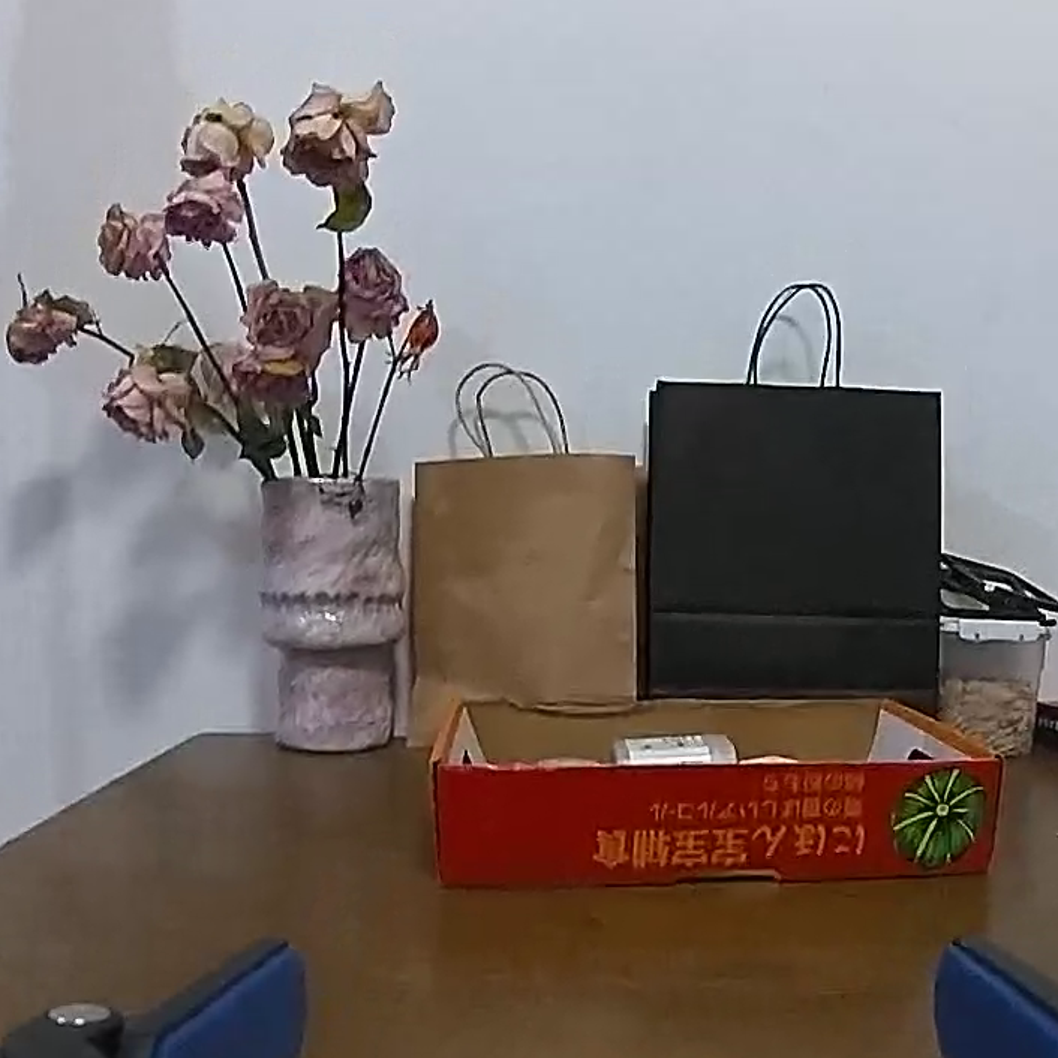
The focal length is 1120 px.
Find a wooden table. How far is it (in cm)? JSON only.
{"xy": [630, 1025], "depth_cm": 44.6}
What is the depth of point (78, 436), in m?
1.04
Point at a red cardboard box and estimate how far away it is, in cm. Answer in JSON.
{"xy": [717, 833], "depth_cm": 61.8}
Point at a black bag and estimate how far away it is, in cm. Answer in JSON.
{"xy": [792, 537], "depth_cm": 94.7}
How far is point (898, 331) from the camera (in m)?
1.03
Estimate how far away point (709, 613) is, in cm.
95.5
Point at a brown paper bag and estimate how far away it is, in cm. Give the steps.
Position in the image: (525, 574)
Opposite edges: (412, 554), (636, 556)
Apparent size = √((636 − 412)² + (556 − 554)²) = 224 px
Physical size ≈ 20.8 cm
Distance from the camera = focal length × physical size / apparent size = 1120 × 20.8 / 224 = 104.0 cm
